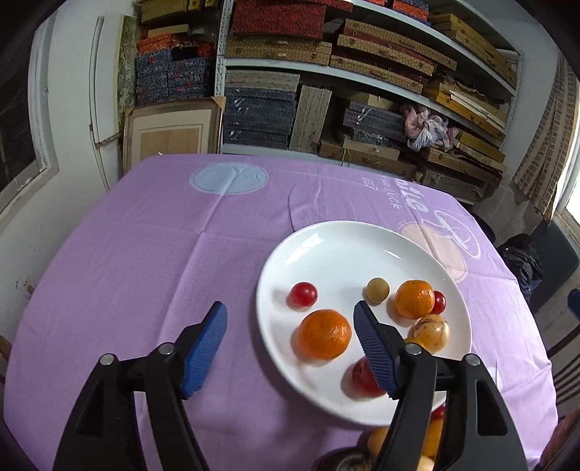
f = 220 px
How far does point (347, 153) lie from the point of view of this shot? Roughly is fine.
roughly 45 inches
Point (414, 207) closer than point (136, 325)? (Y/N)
N
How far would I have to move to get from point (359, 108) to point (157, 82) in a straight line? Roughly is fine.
roughly 48 inches
